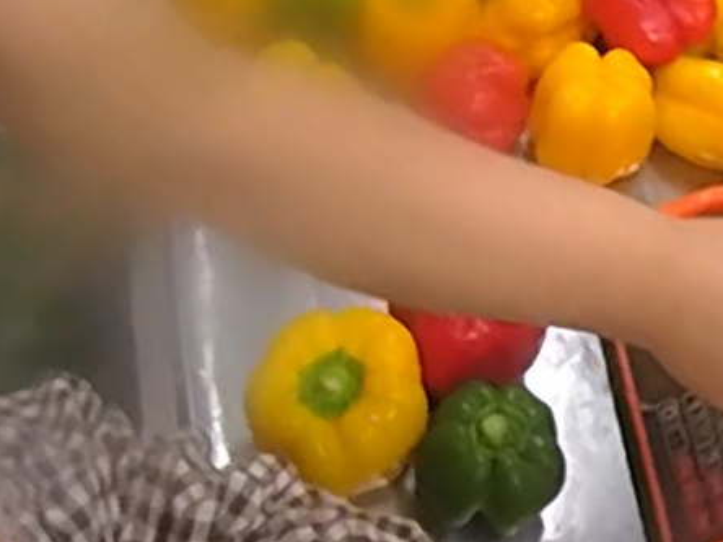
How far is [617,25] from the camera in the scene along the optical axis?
0.791m

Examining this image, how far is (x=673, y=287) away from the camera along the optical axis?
474mm

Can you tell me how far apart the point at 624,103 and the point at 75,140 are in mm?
363

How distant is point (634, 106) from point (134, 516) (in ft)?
1.685

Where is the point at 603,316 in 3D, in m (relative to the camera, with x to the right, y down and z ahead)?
(0.107, 0.020, 0.492)

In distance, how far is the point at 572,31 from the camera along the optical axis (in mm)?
808

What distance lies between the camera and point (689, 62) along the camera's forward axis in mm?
802

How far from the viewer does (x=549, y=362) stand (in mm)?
725

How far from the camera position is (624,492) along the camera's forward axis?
0.681 metres

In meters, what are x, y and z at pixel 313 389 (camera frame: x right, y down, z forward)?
(-0.025, 0.064, 0.631)

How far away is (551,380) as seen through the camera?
0.718m

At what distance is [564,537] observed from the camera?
66.3 cm

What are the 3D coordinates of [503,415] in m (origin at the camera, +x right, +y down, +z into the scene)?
(0.080, 0.080, 0.632)

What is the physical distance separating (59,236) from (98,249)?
0.029 m

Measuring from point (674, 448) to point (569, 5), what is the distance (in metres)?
0.336

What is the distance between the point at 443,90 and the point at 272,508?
436mm

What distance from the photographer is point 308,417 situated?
62.6cm
